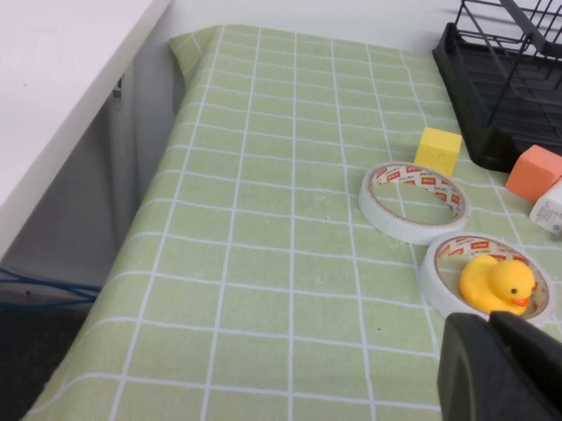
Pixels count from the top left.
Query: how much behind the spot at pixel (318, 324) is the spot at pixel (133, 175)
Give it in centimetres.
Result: 50.1 cm.
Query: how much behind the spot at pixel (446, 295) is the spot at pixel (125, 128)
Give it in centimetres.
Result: 42.2 cm.
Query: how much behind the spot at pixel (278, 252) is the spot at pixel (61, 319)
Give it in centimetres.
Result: 72.9 cm.
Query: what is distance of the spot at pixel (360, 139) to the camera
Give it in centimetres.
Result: 54.0 cm.
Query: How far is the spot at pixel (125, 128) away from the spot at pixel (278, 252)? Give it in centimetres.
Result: 47.7 cm.
